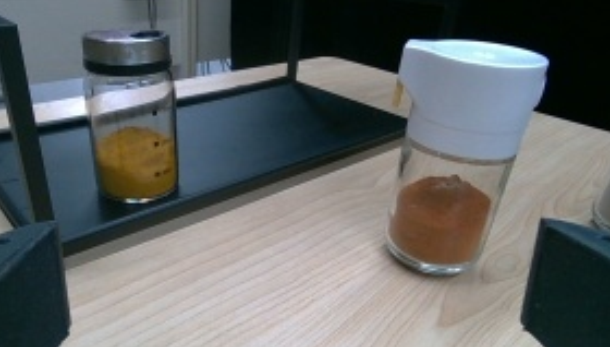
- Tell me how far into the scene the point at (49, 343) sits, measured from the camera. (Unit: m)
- approximately 0.079 m
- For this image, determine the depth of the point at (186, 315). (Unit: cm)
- approximately 24.9 cm
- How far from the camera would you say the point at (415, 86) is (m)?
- approximately 0.272 m
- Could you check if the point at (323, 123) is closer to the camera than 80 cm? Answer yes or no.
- yes
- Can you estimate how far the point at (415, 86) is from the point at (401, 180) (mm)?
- approximately 59 mm
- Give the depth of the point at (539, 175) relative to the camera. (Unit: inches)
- approximately 19.1 in
